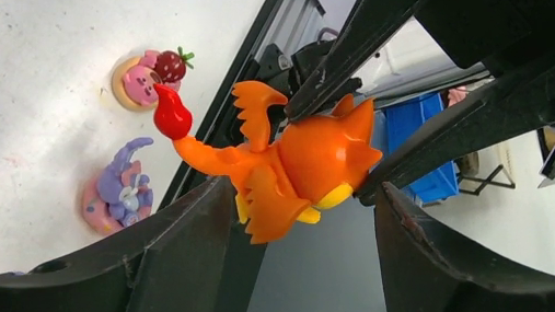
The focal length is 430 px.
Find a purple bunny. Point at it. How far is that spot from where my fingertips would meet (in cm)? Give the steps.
Where the fingertips would meet: at (301, 189), depth ≈ 14.9 cm
Purple bunny: at (117, 186), depth ≈ 33.5 cm
Forward = object depth − fingertip depth = 33.5 − 14.9 = 18.6 cm
Right of the fingertips ≈ -15.0 cm
Down from the fingertips ≈ 2.0 cm
Total distance = √(forward² + right² + down²) = √(18.6² + (-15.0)² + 2.0²) = 24.0 cm
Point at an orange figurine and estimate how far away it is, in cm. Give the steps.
Position in the image: (298, 175)
Edges: (190, 164), (380, 157)
Size in pixels = √((380 − 190)² + (164 − 157)²) = 190 px
Real size ≈ 7.3 cm
Distance = focal length × real size ÷ size in pixels = 430 × 7.3 ÷ 190 = 16.5 cm
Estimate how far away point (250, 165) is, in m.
0.17
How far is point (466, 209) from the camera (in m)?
2.77
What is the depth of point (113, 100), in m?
0.40
